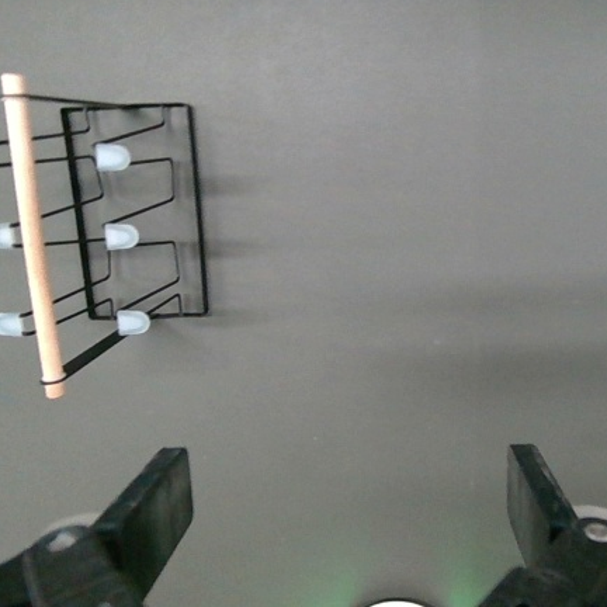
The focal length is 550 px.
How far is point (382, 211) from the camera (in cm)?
57.7
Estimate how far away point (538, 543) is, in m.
0.121
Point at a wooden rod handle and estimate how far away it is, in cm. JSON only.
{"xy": [13, 83], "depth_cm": 36.4}
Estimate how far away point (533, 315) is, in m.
0.599
